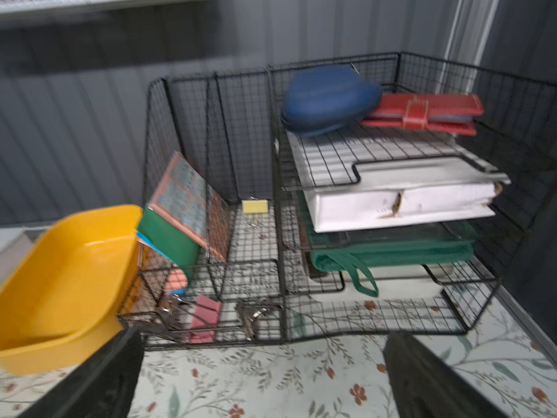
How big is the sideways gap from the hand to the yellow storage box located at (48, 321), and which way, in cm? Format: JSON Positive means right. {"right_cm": -31.3}
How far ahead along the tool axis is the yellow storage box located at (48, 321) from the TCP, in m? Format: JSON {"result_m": 0.190}
